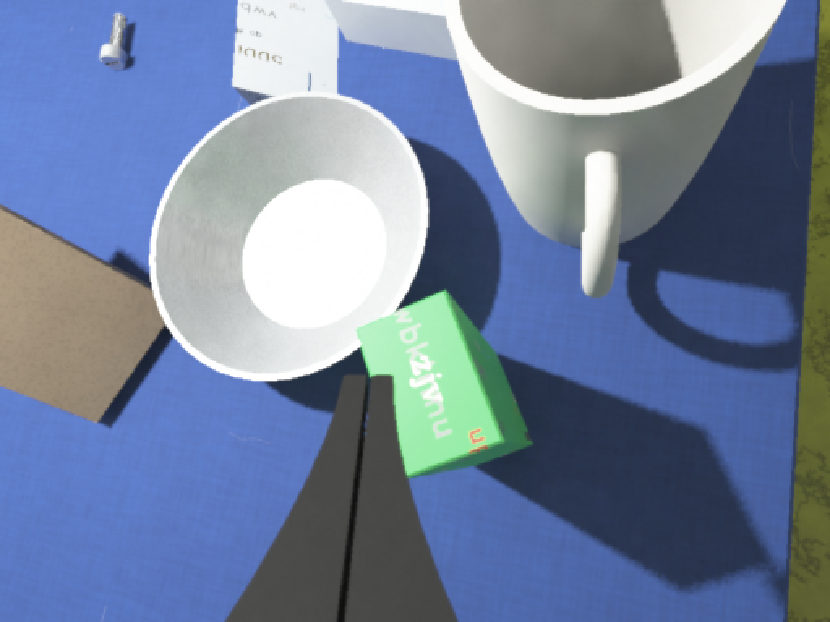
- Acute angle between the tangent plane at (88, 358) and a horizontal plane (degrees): 53 deg
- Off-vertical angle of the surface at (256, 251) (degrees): 90 deg
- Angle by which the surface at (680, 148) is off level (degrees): 89 deg
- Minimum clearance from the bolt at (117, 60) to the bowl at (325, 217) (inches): 5 inches
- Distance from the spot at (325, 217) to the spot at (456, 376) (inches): 7 inches
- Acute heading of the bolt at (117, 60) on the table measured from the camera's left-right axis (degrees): 88 deg
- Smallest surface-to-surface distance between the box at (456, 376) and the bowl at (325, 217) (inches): 1 inch
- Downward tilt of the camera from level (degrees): 70 deg
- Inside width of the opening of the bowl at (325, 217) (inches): 5 inches
